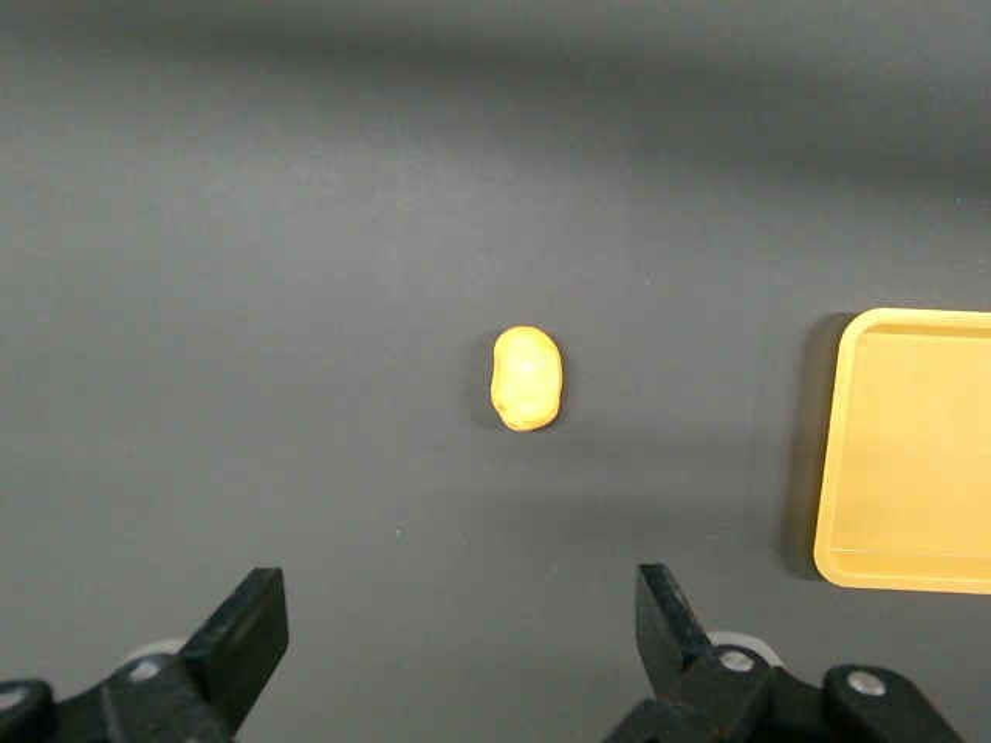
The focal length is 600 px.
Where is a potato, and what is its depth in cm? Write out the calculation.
Location: (527, 380)
Opposite edges: (527, 325), (527, 431)
Apparent span = 431 - 325 = 106 px
Real span: about 9.5 cm
Distance from the camera = focal length * real span / apparent span = 600 * 9.5 / 106 = 53.8 cm
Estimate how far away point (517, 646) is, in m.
0.61
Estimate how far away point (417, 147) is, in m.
0.55
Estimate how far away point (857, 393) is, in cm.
56.2
